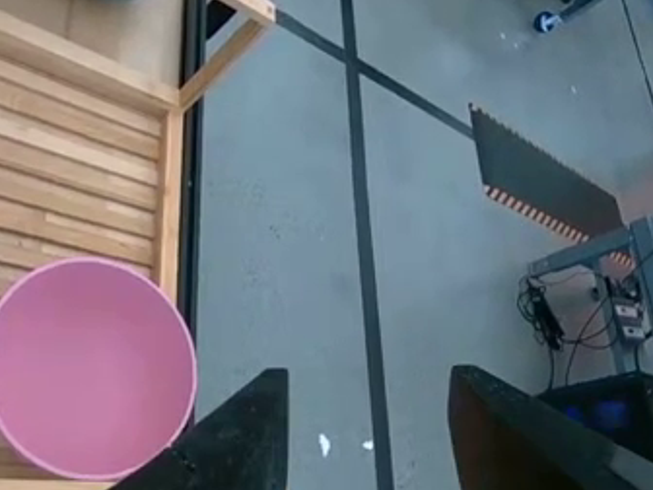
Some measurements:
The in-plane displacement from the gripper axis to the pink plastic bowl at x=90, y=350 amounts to 17 centimetres left and 16 centimetres down.
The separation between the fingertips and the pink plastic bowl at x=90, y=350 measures 40 centimetres.
